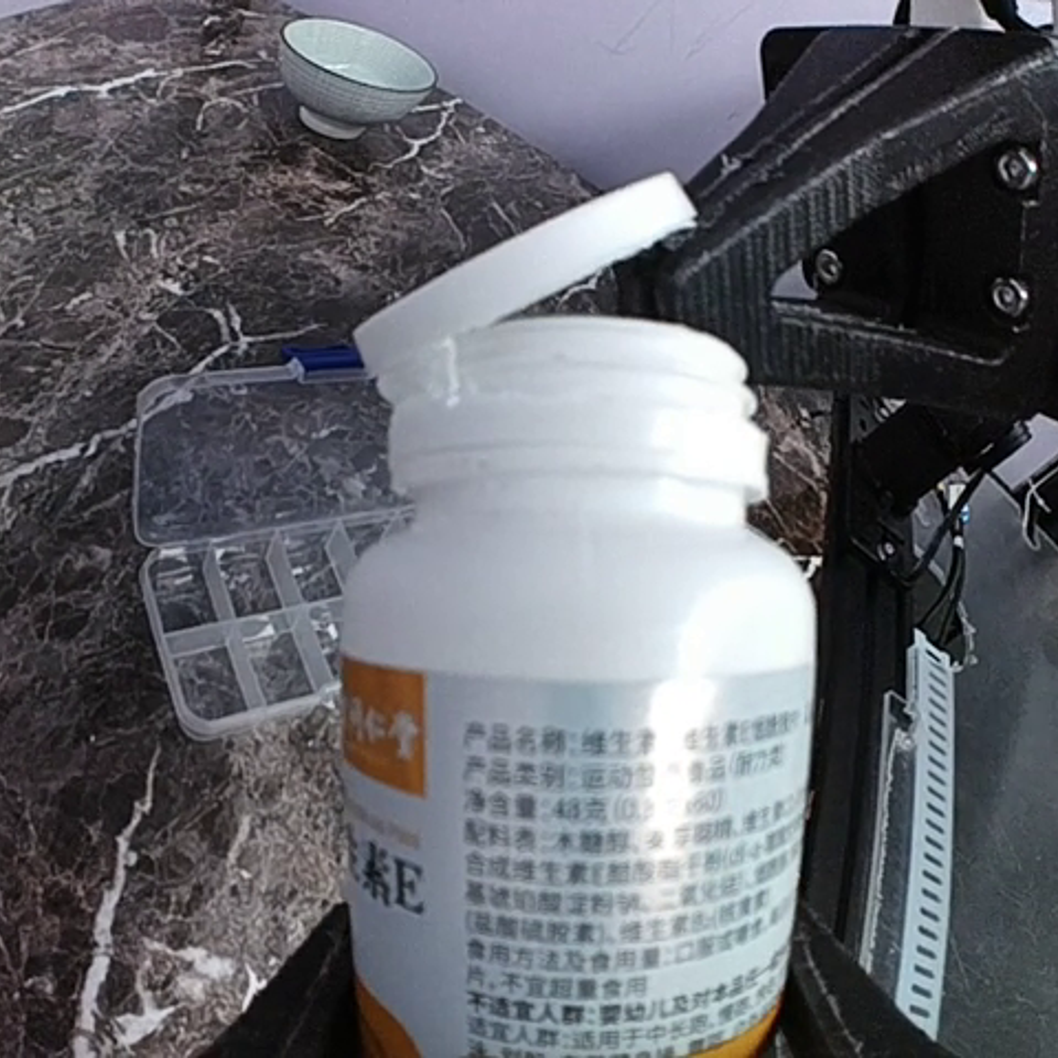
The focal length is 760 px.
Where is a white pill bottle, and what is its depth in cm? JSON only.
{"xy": [580, 649], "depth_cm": 5.6}
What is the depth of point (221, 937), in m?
0.189
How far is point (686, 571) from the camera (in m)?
0.061
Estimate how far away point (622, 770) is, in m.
0.055
